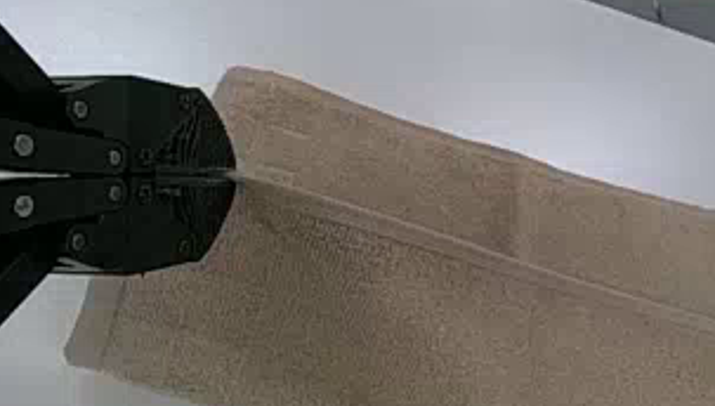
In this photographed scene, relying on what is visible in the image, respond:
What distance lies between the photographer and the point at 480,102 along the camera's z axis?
1.293ft

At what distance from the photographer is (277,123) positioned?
343 mm

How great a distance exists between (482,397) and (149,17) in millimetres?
329

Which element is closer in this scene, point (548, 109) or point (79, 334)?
point (79, 334)

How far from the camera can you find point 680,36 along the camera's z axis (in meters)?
0.491

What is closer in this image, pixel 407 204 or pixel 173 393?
pixel 173 393

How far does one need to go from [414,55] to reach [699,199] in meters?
0.266

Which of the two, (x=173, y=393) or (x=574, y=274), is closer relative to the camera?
(x=173, y=393)

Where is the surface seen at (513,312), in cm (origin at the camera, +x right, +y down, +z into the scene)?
(9.9, 7.0, 32.0)

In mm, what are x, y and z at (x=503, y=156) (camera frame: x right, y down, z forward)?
(108, -34, 367)

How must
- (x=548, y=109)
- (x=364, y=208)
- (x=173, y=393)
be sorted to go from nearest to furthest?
1. (x=173, y=393)
2. (x=364, y=208)
3. (x=548, y=109)

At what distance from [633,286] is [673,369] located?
58mm

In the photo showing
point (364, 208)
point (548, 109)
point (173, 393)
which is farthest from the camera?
point (548, 109)

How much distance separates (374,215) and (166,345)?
5.31 inches

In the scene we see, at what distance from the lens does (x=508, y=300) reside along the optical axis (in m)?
0.322

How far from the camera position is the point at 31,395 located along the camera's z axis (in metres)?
0.259

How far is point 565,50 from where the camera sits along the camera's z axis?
442 mm

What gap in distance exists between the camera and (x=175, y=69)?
0.346 meters

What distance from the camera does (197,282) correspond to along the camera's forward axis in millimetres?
294

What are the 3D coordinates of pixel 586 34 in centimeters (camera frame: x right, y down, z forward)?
(21.8, -16.0, 45.8)

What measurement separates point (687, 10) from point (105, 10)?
7.740 feet

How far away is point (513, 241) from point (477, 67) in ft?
0.507

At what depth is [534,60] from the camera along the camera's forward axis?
1.402 feet
